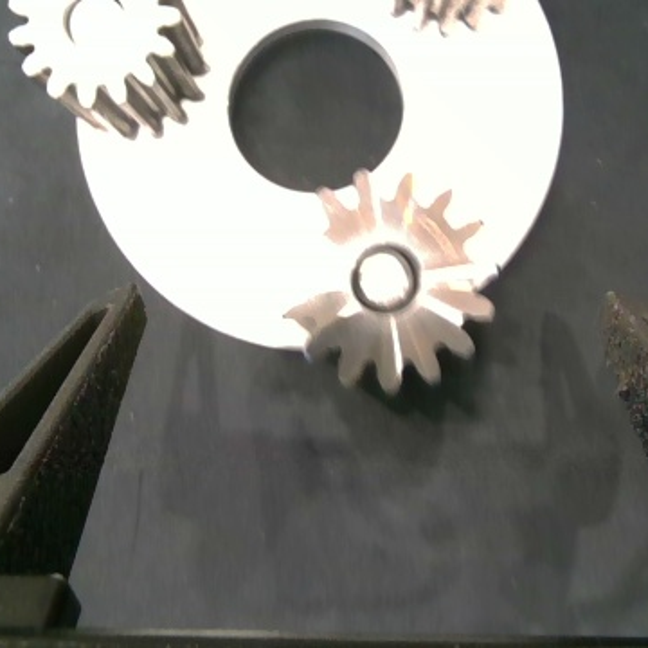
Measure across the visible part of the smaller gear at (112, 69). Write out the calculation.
True size ≈ 4.8 cm
Opposite edges: (24, 69), (206, 69)
Size in pixels = 206 - 24 = 182 px
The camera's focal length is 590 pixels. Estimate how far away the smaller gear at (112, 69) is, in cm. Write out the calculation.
Distance = focal length · true size / size in pixels = 590 · 4.8 / 182 = 15.6 cm
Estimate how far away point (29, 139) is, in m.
0.178
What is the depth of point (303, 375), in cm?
17.5
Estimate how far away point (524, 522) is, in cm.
17.4
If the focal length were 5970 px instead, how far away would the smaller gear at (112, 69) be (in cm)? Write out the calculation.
Distance = focal length · true size / size in pixels = 5970 · 4.8 / 182 = 157.5 cm
